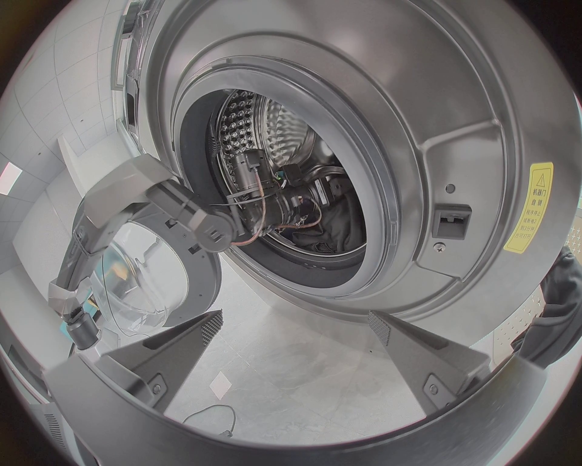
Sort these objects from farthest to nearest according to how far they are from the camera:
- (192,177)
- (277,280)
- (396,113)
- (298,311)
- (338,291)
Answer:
(298,311), (277,280), (192,177), (338,291), (396,113)

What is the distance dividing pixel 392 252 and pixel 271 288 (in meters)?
0.305

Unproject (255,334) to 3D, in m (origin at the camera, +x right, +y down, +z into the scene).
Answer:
(-0.141, 0.403, 0.545)

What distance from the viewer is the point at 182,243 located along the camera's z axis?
302mm

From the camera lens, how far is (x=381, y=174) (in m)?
0.076

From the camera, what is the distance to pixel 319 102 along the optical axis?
0.066 m

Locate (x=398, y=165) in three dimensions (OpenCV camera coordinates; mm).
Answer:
(56, -35, 69)

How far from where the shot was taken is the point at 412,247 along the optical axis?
9.5 cm

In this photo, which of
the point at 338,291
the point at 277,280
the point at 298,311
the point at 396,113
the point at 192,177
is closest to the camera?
the point at 396,113

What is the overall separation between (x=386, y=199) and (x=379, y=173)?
17 millimetres

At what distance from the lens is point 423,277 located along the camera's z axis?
0.103 m

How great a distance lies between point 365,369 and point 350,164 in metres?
0.509

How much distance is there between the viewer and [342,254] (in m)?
0.262

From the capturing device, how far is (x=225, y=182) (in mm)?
306

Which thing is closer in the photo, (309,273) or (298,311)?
(309,273)

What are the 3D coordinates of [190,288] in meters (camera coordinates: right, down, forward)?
(-0.261, 0.146, 0.352)

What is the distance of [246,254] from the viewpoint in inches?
12.59

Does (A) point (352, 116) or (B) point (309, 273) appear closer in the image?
(A) point (352, 116)

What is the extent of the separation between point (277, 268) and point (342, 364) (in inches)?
14.13

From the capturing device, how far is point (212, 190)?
11.10 inches

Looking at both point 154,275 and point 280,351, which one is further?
point 280,351

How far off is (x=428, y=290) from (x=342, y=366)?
41.7cm

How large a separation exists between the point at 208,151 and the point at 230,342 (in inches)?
26.97
